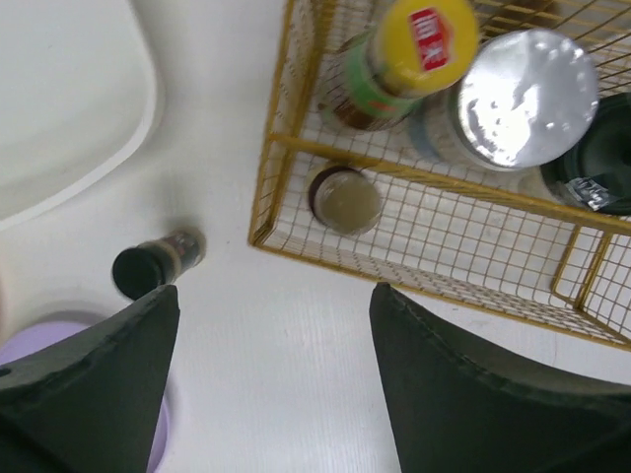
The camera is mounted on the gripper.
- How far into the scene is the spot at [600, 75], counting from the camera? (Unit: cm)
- ~35.1 cm.
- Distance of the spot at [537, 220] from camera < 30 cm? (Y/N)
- N.
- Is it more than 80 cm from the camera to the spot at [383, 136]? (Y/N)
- N.
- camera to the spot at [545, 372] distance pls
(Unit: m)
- ~0.080 m.
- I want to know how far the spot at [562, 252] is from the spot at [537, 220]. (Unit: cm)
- ~3.6 cm.
